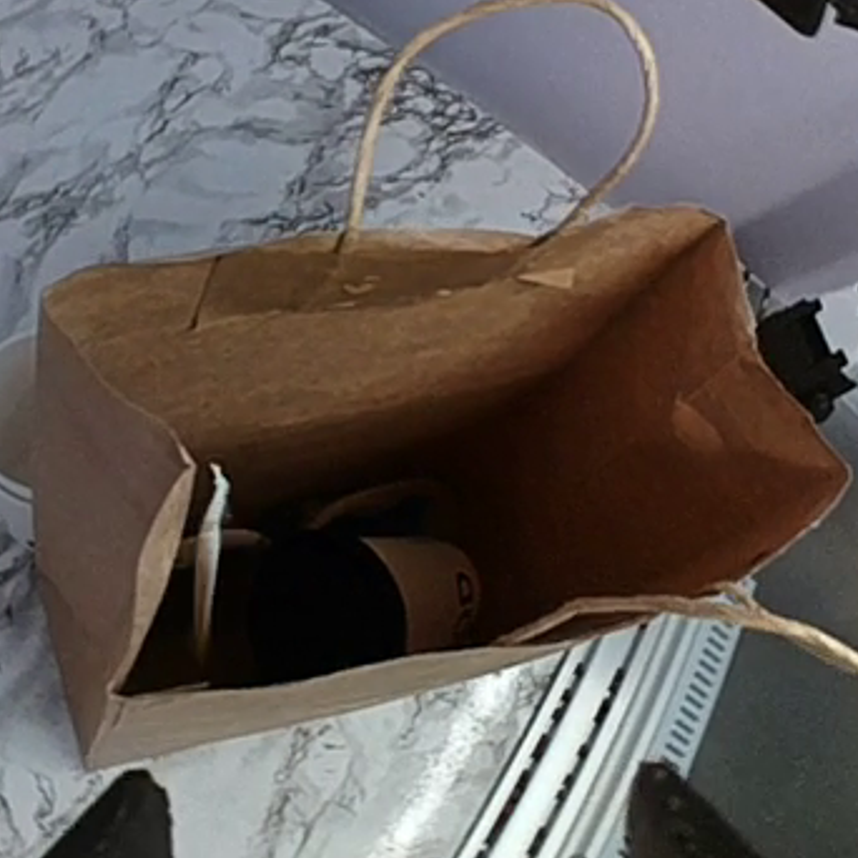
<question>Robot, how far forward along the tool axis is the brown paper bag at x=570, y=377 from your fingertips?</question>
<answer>Approx. 0.299 metres.</answer>
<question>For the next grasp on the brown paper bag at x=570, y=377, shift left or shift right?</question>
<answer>Right.</answer>
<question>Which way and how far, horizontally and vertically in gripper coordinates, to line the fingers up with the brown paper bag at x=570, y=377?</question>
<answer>0.084 metres right, 0.082 metres down.</answer>
